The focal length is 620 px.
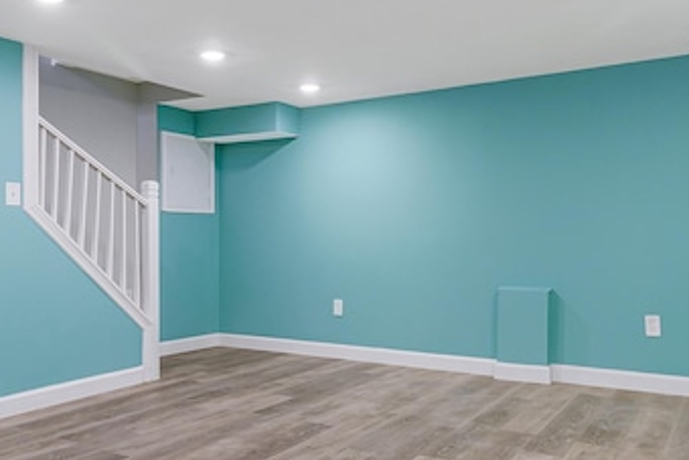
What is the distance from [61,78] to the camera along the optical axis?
4.32 m

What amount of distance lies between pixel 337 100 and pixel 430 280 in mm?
1714

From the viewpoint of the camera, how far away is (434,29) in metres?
3.47

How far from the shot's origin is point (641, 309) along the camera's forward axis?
4094 millimetres

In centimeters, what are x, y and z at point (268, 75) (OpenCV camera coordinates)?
(-55, -111, 447)

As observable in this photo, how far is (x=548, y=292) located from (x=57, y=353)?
10.7 feet

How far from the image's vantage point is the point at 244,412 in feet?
11.6

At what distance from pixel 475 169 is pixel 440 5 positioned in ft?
6.01

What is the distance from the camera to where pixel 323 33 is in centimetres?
355

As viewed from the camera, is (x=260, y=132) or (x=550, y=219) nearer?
(x=550, y=219)

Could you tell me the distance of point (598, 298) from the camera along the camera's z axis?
167 inches

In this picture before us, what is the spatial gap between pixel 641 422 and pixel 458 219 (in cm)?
196

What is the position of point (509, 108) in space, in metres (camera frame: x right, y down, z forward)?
(1.23, -0.90, 4.61)

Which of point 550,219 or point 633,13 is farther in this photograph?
point 550,219

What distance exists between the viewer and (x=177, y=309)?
541 centimetres

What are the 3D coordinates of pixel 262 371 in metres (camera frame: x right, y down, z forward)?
(-0.63, 1.09, 4.67)

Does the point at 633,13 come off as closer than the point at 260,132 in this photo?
Yes

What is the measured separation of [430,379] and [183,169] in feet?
9.31

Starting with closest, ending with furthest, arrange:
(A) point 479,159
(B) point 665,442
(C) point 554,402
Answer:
(B) point 665,442 → (C) point 554,402 → (A) point 479,159

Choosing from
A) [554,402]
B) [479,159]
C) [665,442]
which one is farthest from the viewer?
[479,159]

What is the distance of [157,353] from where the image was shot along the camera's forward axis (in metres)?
4.37

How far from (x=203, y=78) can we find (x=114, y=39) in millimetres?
911

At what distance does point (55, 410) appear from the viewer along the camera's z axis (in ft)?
11.7
